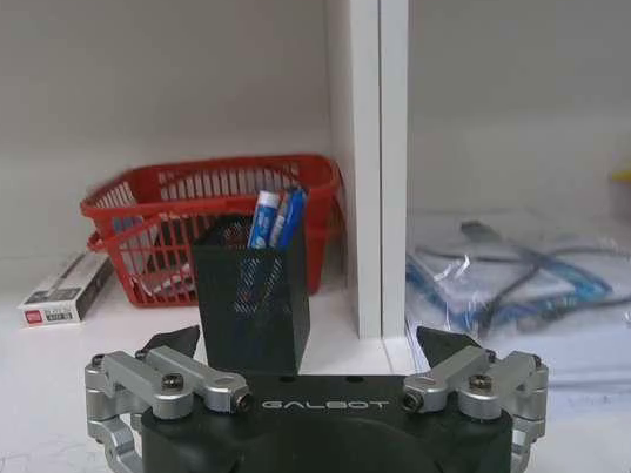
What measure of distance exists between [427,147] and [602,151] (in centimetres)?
22.1

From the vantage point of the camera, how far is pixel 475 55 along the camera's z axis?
1.787ft

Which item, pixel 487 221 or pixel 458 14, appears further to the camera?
pixel 487 221

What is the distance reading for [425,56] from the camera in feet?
1.779

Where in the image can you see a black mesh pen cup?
(252, 290)

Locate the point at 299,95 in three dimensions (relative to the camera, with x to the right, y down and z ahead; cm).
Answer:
(-2.0, -16.9, 54.9)

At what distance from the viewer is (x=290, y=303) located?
1.090 ft

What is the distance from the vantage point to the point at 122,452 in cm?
15.7

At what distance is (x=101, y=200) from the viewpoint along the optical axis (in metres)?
0.464

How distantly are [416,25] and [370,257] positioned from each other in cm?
31.1

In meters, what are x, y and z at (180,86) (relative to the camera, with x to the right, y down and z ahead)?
(-0.161, -0.180, 0.537)

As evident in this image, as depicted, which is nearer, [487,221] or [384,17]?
[384,17]

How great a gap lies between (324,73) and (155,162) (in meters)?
0.236

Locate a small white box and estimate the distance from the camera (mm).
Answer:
[67, 288], 464 mm

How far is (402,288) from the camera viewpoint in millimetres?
380

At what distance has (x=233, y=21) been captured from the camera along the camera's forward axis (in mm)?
514

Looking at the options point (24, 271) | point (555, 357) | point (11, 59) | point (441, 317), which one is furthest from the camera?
point (24, 271)

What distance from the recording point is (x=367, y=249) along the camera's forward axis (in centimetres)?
36.7

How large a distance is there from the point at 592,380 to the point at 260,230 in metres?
0.259
